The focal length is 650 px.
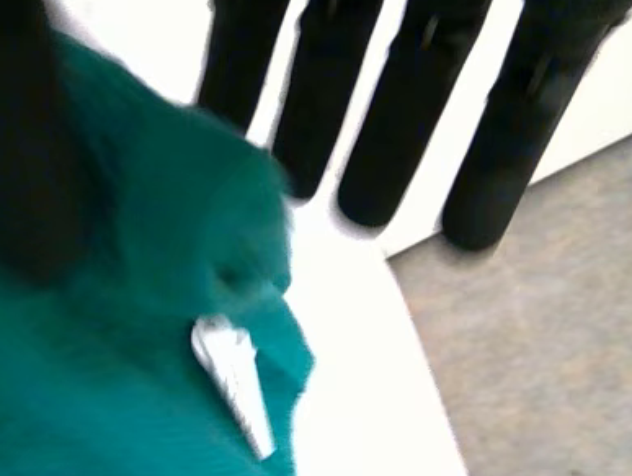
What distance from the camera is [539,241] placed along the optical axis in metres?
0.82

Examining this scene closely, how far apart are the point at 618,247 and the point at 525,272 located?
0.339ft

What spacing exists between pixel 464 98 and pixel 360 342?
35.4 cm

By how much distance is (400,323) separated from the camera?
0.77 metres

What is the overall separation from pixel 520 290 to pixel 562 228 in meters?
0.10

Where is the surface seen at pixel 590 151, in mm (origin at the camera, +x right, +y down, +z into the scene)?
(339, -106, 843)

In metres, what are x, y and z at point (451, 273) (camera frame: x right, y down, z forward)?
(0.175, 0.048, 0.859)

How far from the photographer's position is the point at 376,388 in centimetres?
52.2

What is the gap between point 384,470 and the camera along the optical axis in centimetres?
44.0

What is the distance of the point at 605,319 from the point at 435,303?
0.660 ft

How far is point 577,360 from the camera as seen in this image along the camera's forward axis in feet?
2.33

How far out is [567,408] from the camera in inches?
26.84

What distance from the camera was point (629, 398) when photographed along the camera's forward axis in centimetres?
66.0

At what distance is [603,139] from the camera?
32.89 inches

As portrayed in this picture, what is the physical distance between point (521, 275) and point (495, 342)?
93mm

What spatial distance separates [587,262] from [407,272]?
22.4 cm

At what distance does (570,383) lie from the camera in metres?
0.70

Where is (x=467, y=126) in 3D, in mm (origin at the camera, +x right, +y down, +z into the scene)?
(177, -130, 789)
